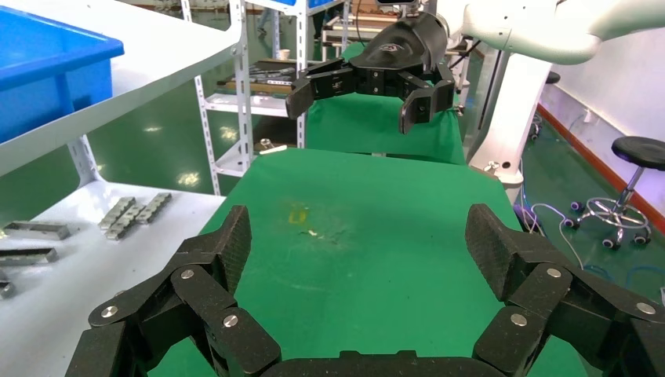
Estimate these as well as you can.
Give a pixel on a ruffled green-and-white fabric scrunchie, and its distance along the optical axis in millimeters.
This photo doesn't show any ruffled green-and-white fabric scrunchie.
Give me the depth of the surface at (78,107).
331 mm
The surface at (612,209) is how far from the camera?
2201 mm
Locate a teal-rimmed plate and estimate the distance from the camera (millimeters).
I can't tell, because I don't see any teal-rimmed plate.
